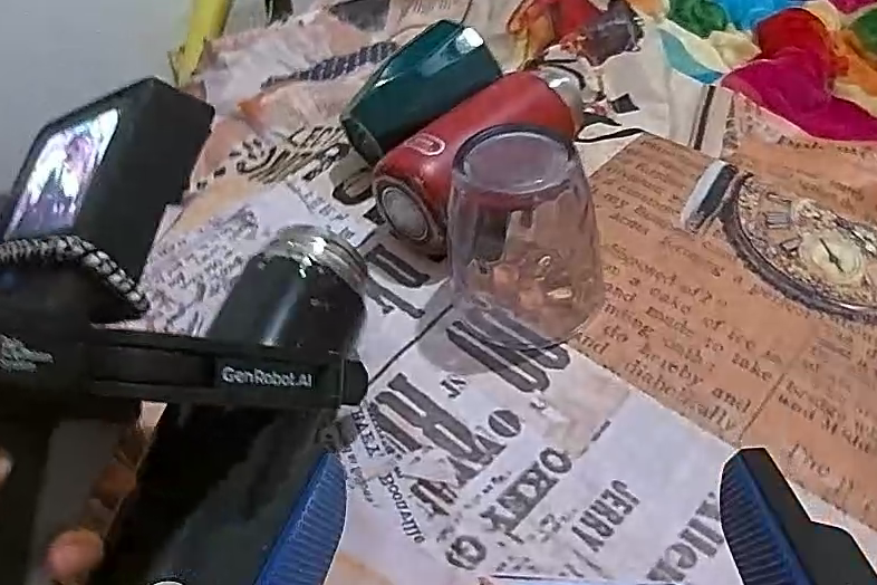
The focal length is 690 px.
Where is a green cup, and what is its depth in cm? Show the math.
Pixel: (450, 63)
Edges: (346, 133), (482, 39)
Span in pixels = √((482 − 346)² + (133 − 39)²) = 165 px
Physical span ≈ 9.8 cm
Distance from the camera = focal length × physical span / span in pixels = 690 × 9.8 / 165 = 41.0 cm
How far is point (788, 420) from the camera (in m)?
0.28
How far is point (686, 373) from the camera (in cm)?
30.2
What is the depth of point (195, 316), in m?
0.35
